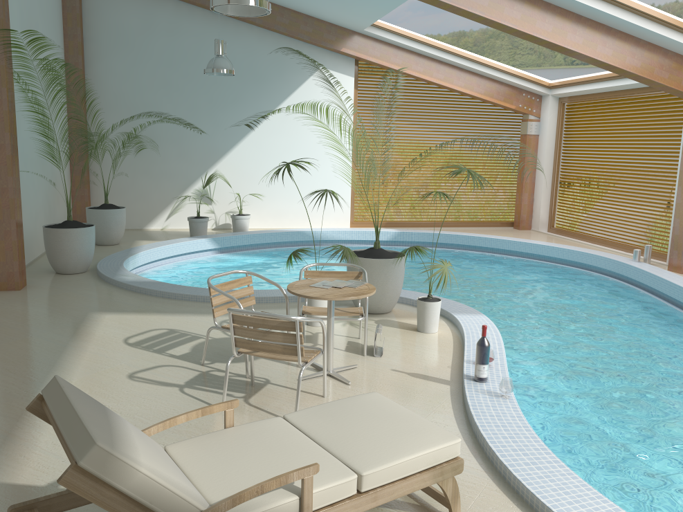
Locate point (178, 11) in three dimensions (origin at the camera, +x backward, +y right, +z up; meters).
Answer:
(-12.12, -3.21, 4.83)

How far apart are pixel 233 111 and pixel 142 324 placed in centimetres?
750

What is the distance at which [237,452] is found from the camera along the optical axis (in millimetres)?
2771

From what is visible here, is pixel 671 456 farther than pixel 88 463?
Yes

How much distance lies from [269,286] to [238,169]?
15.0 ft

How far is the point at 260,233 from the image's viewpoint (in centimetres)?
1214

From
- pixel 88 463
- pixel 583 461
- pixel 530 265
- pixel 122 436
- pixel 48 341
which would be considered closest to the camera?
pixel 88 463

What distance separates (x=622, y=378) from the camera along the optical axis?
226 inches

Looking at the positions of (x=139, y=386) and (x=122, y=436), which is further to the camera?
(x=139, y=386)

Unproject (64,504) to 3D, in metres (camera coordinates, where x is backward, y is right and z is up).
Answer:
(-2.62, -1.18, -1.06)

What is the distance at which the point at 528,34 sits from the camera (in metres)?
8.32

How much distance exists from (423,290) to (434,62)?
20.4 ft

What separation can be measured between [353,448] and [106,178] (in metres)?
10.9

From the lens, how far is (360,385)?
4.74 metres

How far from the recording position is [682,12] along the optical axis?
16.3 meters

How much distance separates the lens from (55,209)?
419 inches

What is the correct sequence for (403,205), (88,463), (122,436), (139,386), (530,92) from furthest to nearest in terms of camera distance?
(403,205) → (530,92) → (139,386) → (122,436) → (88,463)

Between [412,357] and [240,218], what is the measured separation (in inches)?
304

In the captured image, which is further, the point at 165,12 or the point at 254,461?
the point at 165,12

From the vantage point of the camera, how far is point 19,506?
8.26ft

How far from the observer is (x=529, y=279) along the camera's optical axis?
10.1m

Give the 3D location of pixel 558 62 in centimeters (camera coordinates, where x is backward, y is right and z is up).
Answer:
(-1823, 644, 575)

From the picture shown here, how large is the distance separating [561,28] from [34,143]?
784 centimetres
